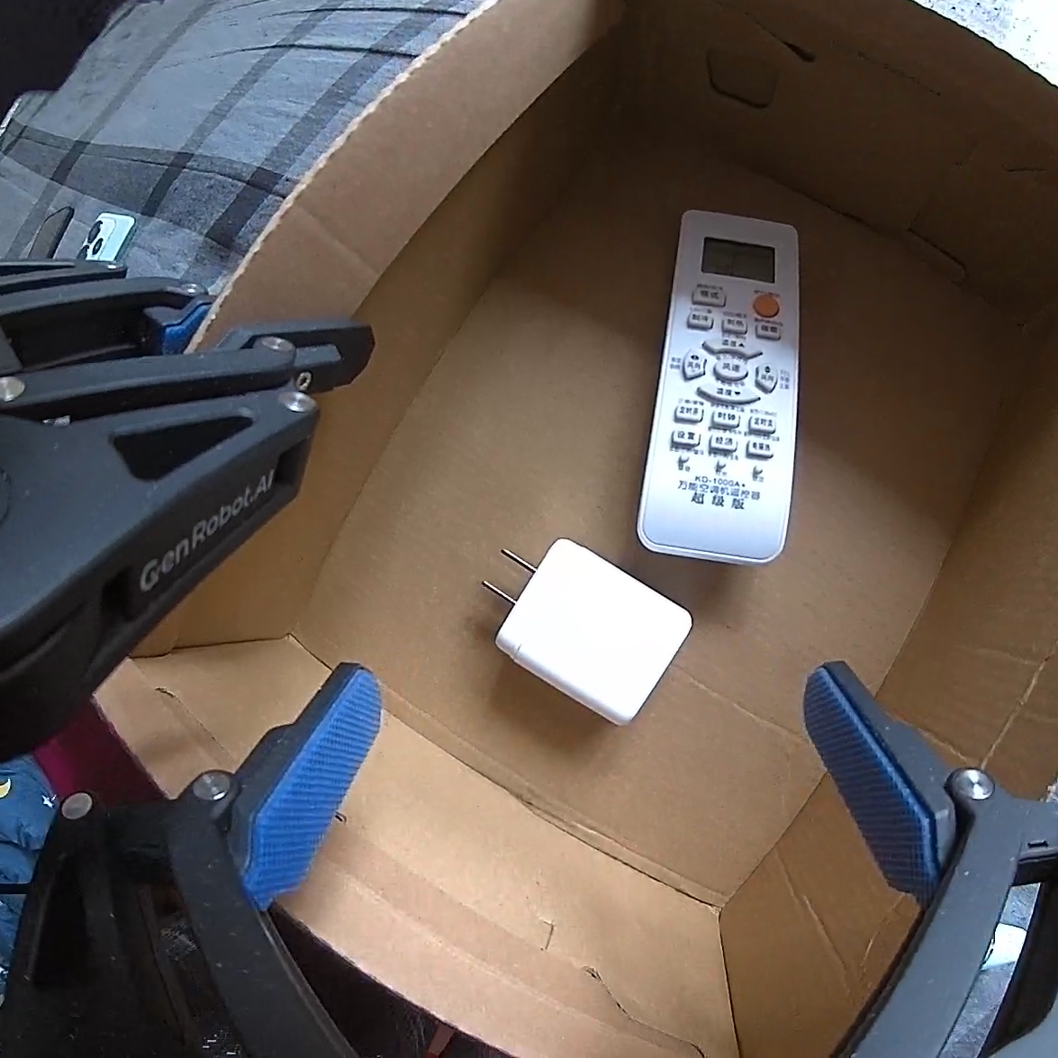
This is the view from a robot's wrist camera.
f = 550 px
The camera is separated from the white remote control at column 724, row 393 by 17.6 cm.
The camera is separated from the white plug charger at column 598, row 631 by 16.9 cm.
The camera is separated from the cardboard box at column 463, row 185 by 15.5 cm.
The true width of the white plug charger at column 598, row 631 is 5.1 cm.
